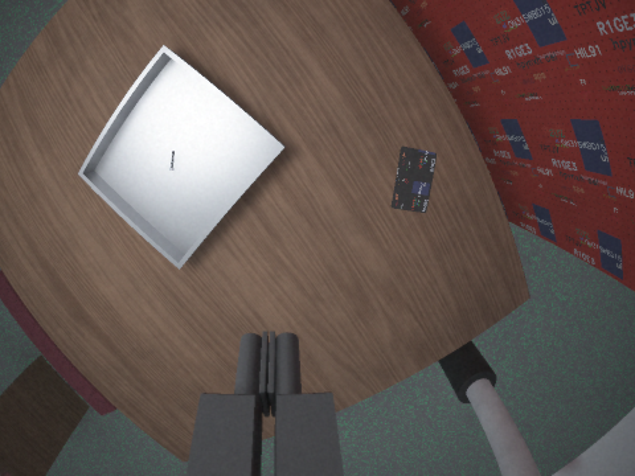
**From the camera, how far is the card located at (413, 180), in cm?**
41.6 cm

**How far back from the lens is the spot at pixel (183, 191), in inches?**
15.8 in

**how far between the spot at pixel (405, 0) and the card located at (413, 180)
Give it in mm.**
433 mm

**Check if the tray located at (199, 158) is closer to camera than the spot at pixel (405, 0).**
yes

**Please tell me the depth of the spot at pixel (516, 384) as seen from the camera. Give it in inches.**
62.8 in

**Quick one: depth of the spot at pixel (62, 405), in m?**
1.337 m

